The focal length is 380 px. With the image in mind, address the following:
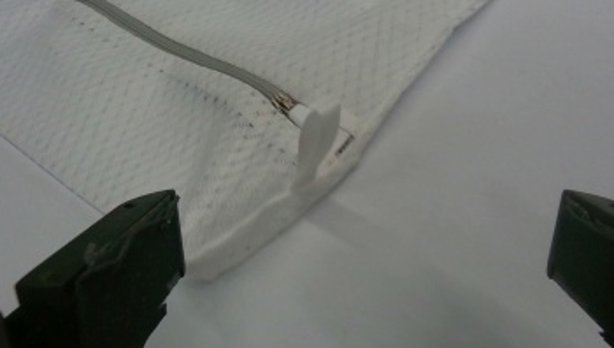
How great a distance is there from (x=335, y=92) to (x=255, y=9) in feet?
0.281

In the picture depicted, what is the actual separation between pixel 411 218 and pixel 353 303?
3.8cm

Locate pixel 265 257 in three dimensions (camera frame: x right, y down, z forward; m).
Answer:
(-0.015, 0.030, 0.140)

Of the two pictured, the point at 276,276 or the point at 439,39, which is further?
the point at 439,39

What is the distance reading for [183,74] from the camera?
0.193 m

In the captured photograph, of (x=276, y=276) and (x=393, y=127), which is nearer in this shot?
(x=276, y=276)

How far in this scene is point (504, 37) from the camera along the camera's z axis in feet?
0.601

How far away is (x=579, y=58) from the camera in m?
0.171

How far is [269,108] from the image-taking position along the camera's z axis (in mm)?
168

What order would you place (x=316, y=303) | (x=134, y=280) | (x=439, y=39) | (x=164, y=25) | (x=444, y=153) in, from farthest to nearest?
(x=164, y=25), (x=439, y=39), (x=444, y=153), (x=316, y=303), (x=134, y=280)

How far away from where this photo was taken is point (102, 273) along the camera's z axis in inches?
2.55

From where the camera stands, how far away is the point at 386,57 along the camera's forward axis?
18.0cm

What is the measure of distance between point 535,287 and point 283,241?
0.089 meters

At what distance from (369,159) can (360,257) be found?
4.2 centimetres

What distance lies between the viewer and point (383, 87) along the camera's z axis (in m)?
0.172

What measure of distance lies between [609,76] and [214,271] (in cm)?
18.9

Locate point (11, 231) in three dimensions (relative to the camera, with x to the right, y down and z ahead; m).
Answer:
(-0.118, 0.023, 0.160)

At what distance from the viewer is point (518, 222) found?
135 millimetres

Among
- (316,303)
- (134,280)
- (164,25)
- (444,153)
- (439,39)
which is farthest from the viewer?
(164,25)

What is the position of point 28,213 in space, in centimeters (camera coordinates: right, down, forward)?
(-11.4, 1.6, 16.4)

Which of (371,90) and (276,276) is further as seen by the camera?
(371,90)

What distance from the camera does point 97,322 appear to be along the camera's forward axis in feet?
0.208

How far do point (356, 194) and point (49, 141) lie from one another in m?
0.144
